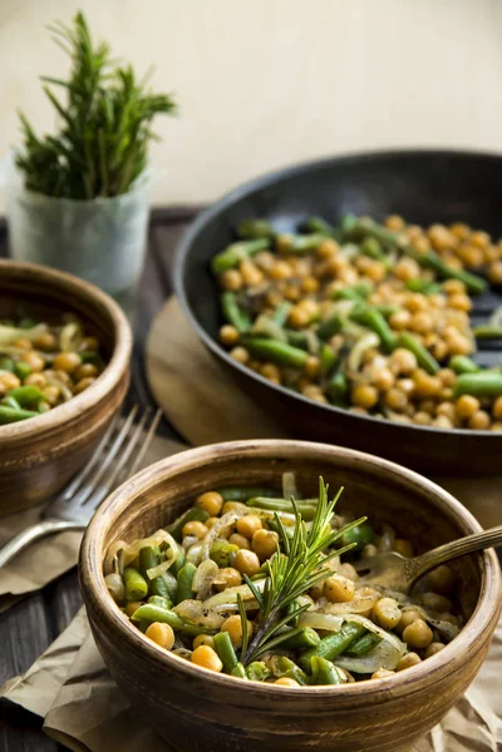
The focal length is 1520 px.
Camera distance of the sliced onion at pixel 372,659, in inches? Number only. 21.2
How far into the scene is the green bean at pixel 168,619, counting from the camera, in inches? Number only. 21.1
From the camera's point of view, is the rosemary sprig at pixel 293,575 or the rosemary plant at pixel 92,124 farther away? rosemary plant
Pick the farther one: the chickpea stew at pixel 277,590 or pixel 42,152. pixel 42,152
